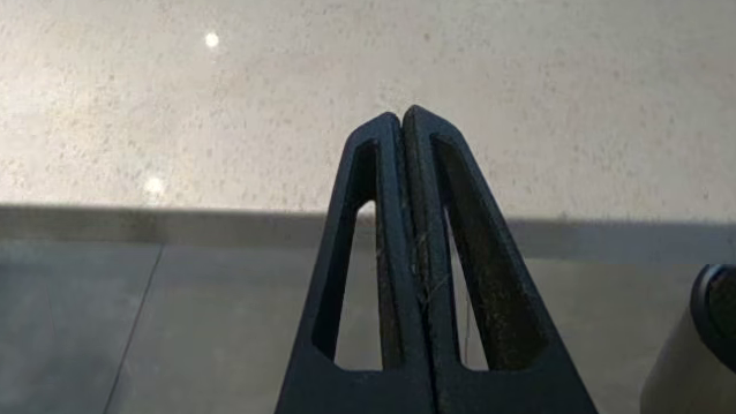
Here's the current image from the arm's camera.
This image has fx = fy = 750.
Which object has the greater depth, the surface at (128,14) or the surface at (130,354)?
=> surface at (130,354)
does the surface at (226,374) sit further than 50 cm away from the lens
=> Yes.
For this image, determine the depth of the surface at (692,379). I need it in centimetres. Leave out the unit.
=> 97.3
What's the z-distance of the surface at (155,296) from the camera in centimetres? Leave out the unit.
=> 135.3
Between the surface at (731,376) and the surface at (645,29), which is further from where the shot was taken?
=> surface at (731,376)
